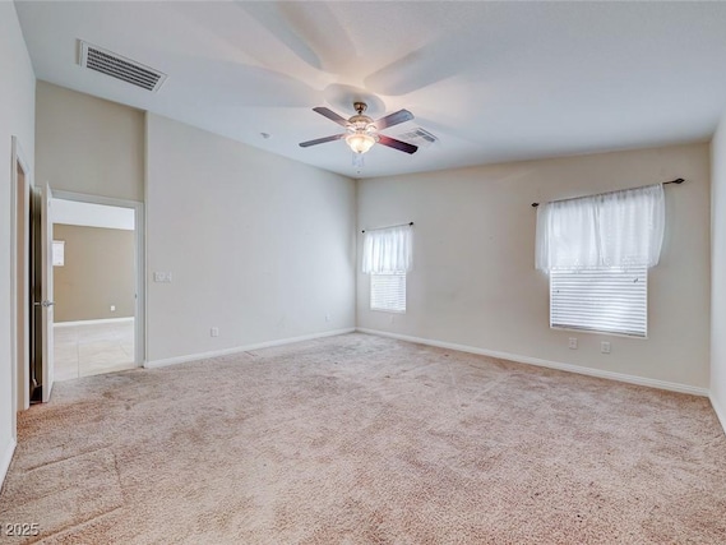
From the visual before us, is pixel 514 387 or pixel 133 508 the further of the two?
pixel 514 387

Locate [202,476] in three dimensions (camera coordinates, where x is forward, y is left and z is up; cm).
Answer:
(213, 94, -120)

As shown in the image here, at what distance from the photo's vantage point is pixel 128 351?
17.7ft

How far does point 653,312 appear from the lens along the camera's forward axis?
3708mm

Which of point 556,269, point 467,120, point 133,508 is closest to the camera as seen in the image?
point 133,508

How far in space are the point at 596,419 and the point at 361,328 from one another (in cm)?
431

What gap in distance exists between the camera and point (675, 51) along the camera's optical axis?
7.28 ft

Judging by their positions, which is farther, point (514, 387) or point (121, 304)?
point (121, 304)

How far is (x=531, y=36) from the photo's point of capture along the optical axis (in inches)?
88.1

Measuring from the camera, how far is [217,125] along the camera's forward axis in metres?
4.35

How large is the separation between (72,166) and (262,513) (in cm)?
402

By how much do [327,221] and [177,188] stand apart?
7.97 feet

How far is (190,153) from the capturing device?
4567 mm

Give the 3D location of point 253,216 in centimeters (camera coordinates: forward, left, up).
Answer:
(525, 158, 81)

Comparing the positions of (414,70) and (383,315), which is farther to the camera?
(383,315)

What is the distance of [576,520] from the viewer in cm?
172

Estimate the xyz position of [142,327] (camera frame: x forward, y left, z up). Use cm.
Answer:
(432, 260, -65)

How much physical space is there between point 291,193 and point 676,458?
17.3 ft

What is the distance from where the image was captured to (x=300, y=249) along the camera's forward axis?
19.3ft

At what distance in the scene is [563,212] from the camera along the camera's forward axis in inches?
168

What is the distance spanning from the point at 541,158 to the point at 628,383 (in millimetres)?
2790

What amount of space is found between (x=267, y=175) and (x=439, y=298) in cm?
320

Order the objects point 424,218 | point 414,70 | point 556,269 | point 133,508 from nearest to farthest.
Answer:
point 133,508, point 414,70, point 556,269, point 424,218
